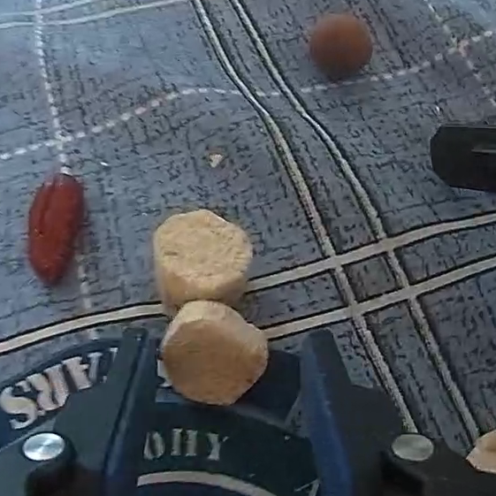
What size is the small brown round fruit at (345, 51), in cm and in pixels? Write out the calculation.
Actual size ≈ 2.4 cm
Opposite edges: (322, 17), (359, 71)
Apparent size = √((359 - 322)² + (71 - 17)²) = 65 px
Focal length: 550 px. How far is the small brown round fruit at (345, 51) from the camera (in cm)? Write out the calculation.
Depth = focal length × actual size / apparent size = 550 × 2.4 / 65 = 20.3 cm
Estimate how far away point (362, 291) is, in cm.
14.5
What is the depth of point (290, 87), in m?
0.19
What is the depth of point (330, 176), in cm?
16.6
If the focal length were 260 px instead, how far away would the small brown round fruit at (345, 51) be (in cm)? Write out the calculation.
Depth = focal length × actual size / apparent size = 260 × 2.4 / 65 = 9.6 cm
